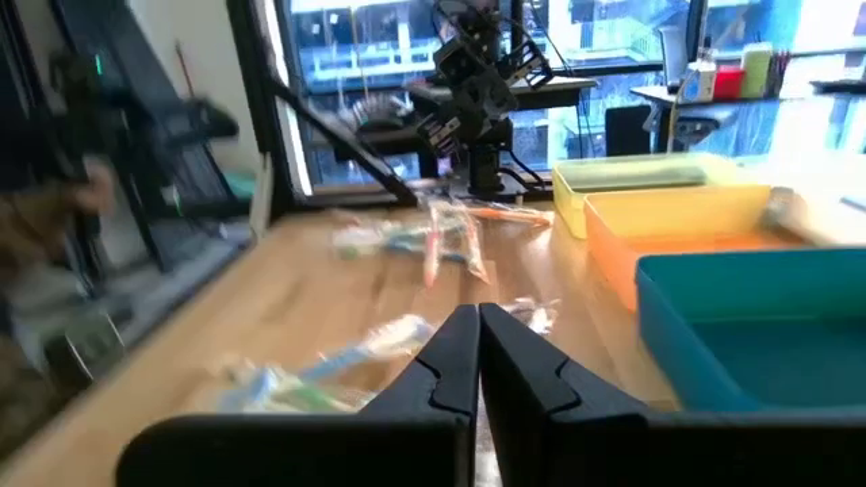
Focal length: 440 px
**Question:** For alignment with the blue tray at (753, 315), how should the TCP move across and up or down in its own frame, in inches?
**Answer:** Right 10.6 inches, down 5.7 inches.

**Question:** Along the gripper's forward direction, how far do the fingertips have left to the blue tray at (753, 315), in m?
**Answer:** 0.251 metres.

